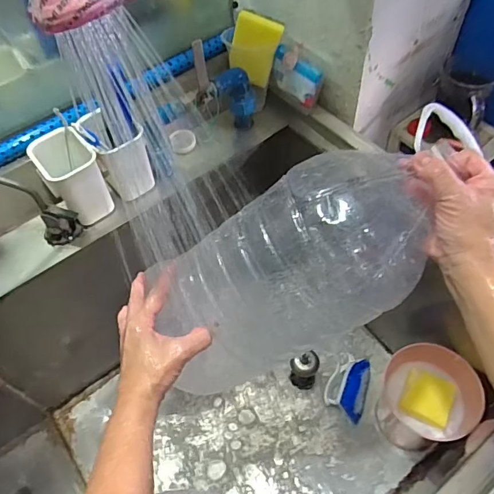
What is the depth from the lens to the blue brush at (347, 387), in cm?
87.2
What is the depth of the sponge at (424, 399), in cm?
74.1
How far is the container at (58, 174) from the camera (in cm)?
64.1
